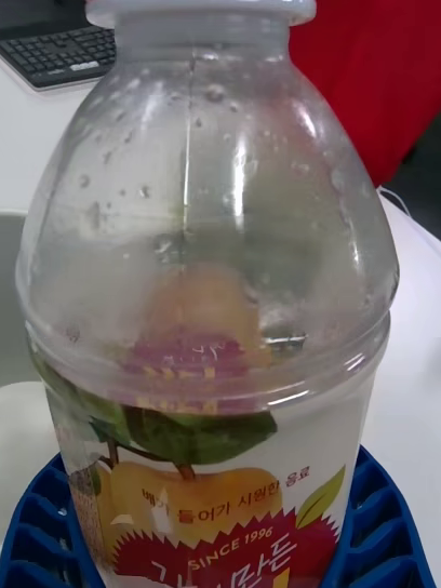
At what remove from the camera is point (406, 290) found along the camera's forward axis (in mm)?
709

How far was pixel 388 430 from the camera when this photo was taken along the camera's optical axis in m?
0.538

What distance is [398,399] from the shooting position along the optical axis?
1.873ft

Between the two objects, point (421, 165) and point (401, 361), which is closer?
point (401, 361)

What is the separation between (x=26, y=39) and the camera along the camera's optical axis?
775mm

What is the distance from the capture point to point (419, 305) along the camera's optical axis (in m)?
0.695

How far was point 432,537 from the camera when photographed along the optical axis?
47.0 centimetres

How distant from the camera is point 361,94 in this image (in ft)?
2.709

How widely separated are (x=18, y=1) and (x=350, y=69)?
96.13 inches

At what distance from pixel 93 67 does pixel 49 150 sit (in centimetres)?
24.1

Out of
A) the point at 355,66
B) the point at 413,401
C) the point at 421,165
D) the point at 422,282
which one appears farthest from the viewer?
the point at 421,165

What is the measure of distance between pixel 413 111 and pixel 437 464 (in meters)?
0.653

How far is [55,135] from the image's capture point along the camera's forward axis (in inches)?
25.89

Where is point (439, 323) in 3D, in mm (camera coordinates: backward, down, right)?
(-682, 48, 352)

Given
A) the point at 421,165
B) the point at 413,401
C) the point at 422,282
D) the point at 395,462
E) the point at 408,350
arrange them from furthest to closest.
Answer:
the point at 421,165, the point at 422,282, the point at 408,350, the point at 413,401, the point at 395,462

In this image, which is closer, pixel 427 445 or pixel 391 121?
pixel 427 445

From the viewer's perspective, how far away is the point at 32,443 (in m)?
0.383

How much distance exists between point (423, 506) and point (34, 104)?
802 millimetres

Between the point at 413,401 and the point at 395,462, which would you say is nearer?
the point at 395,462

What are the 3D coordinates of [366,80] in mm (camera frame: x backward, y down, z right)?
(-806, -402, 275)

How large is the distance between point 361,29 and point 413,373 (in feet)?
1.960

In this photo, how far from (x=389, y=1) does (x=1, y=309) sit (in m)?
0.768

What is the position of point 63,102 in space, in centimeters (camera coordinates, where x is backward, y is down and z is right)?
(-71.3, -32.2, -26.4)
